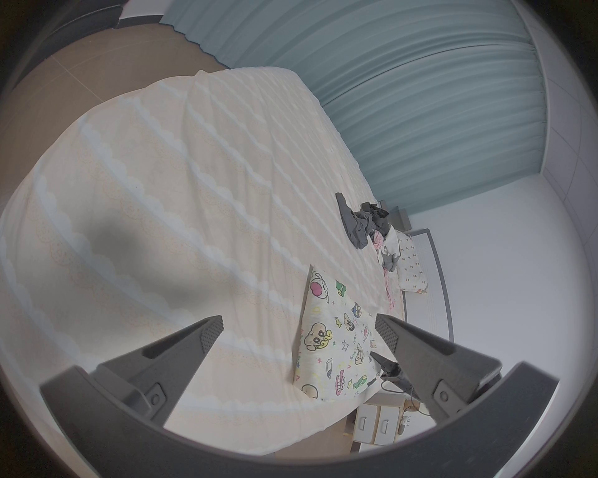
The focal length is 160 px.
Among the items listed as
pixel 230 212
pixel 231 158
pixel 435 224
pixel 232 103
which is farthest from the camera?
pixel 435 224

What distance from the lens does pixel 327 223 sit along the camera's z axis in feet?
1.395

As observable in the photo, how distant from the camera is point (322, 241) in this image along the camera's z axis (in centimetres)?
37.9

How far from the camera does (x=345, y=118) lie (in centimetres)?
112.0

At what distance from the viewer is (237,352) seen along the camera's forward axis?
0.155 meters

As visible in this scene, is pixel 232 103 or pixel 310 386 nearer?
pixel 310 386

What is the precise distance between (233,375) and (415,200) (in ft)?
7.413

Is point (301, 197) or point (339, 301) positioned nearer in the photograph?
point (339, 301)

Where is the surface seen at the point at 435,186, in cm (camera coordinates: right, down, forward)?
(157.4, -59.8, 144.5)

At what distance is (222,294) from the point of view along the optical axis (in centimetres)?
16.6

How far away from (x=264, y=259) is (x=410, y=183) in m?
1.926

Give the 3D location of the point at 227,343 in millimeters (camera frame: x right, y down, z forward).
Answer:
(-77, 115, 151)

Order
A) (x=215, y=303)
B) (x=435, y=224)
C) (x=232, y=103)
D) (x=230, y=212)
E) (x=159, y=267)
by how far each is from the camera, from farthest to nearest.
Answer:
(x=435, y=224) → (x=232, y=103) → (x=230, y=212) → (x=215, y=303) → (x=159, y=267)

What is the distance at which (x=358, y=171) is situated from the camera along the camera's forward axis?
1.085 metres

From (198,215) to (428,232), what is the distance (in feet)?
7.087

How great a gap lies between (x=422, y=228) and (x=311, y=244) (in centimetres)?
198.3

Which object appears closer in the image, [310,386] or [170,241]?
[170,241]

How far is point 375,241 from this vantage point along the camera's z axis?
0.793 metres

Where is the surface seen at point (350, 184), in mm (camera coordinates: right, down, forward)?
(246, -257, 719)

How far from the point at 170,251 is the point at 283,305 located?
169 millimetres

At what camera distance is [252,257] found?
0.214 metres

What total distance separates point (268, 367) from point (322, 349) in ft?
0.274

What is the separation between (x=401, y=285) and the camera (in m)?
1.256
